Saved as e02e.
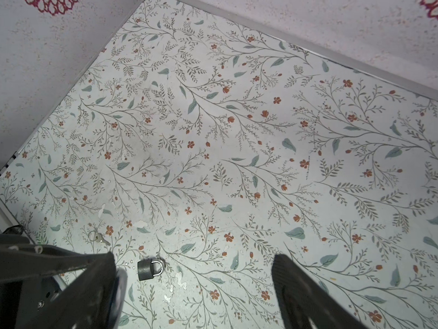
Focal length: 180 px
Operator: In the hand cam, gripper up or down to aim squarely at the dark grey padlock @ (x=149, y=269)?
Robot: Down in the wrist-cam view.
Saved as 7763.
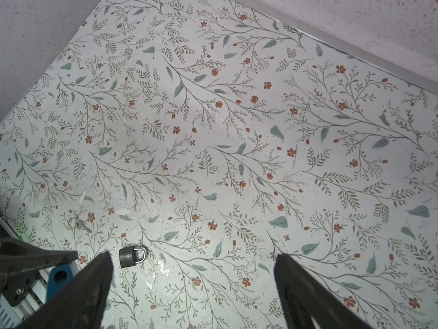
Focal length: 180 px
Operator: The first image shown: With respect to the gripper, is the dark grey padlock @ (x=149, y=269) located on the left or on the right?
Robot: The dark grey padlock @ (x=149, y=269)? left.
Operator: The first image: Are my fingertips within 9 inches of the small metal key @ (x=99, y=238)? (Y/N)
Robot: N.
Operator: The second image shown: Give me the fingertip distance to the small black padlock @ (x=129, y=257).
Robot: The small black padlock @ (x=129, y=257) is 12.1 inches away.
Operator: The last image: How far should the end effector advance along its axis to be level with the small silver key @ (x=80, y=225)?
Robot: The small silver key @ (x=80, y=225) is 9.0 inches ahead.
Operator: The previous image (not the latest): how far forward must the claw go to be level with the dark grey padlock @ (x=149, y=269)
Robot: 6.5 inches forward.
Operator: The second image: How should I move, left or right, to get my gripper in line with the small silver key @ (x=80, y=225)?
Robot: Left, as far as I can tell.
